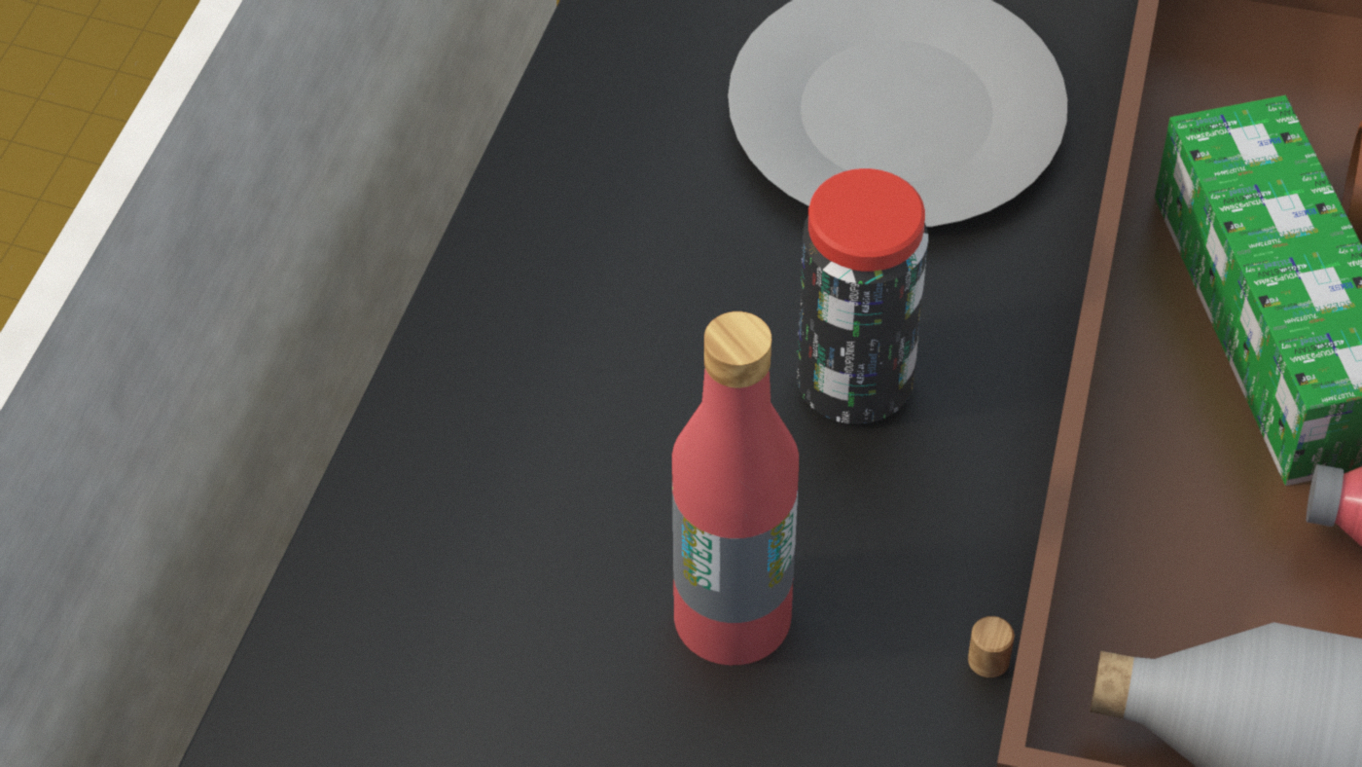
- depth gap the plate at column 900, row 99 vs the jar at column 861, row 295 (m): 0.2
- Distance (the cylinder at column 990, row 646, the plate at column 900, row 99) (m): 0.4
- larger camera distance the surface at column 1094, row 368 or the surface at column 58, row 205: surface at column 58, row 205
- straight-line distance the jar at column 861, row 295 to the box at column 1272, row 274 (m): 0.2
